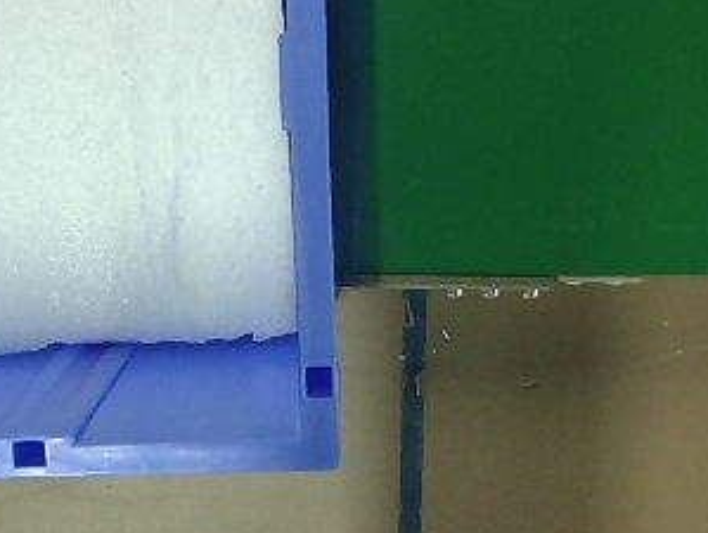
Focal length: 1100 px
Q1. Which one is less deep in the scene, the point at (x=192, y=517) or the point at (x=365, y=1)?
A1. point at (x=365, y=1)

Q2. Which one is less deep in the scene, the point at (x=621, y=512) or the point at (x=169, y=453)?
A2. point at (x=169, y=453)

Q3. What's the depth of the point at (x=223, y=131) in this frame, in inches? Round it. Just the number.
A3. 17

